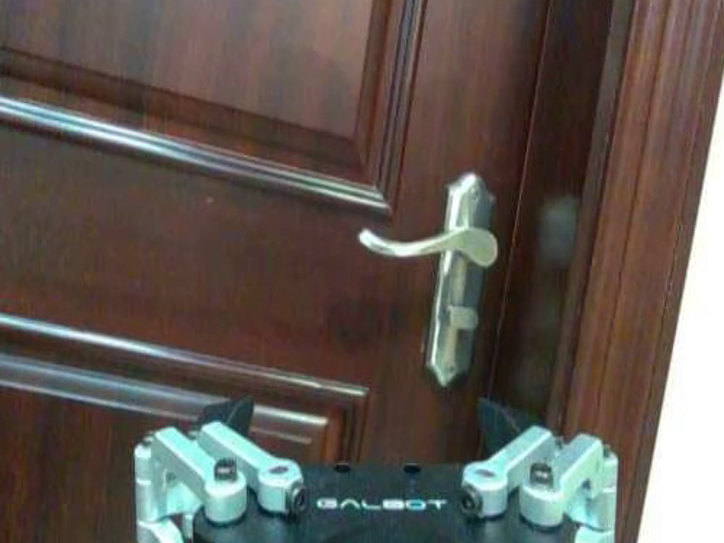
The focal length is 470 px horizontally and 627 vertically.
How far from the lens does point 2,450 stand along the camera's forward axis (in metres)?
0.391

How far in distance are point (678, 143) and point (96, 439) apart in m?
0.490

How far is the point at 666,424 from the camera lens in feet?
1.231

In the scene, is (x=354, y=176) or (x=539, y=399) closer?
(x=539, y=399)

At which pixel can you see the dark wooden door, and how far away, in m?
(161, 190), 0.392 m

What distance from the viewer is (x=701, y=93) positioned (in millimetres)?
329

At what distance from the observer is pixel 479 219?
0.425m

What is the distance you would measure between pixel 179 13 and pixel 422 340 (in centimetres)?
30.1

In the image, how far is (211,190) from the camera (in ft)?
1.306

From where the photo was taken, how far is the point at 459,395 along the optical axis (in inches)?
17.49

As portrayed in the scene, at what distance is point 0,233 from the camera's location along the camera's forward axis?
375 millimetres

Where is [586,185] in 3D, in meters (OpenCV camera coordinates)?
(0.168, -0.049, 0.355)

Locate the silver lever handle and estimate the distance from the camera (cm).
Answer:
(443, 244), 38.5 cm

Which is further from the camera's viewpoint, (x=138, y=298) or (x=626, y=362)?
(x=138, y=298)

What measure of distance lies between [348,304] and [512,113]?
0.651 feet

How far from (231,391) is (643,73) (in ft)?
1.230

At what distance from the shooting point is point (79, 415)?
39.8cm

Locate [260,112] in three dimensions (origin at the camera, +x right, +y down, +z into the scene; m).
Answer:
(-0.088, -0.104, 0.400)
